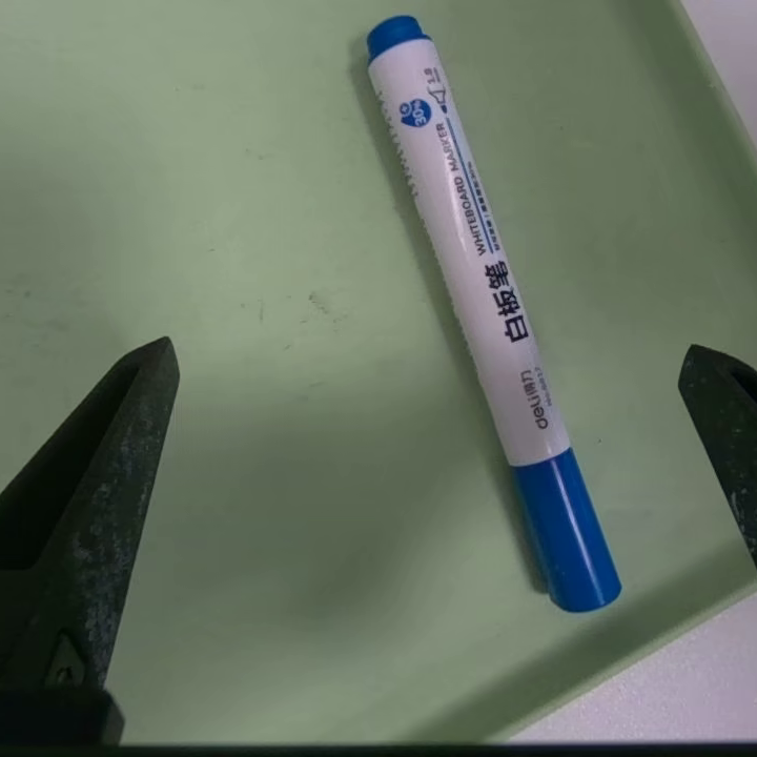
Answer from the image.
Query: Need the blue cap at (x=569, y=545)'s length.
Result: approximately 38 millimetres
Query: How broad is the blue cap at (x=569, y=545)?
Result: approximately 16 millimetres
Query: Determine the distance from the tray at (x=26, y=185) to the blue cap at (x=569, y=545).
Result: approximately 157 millimetres
Query: What distance separates the tray from the camera?
Result: approximately 164 millimetres
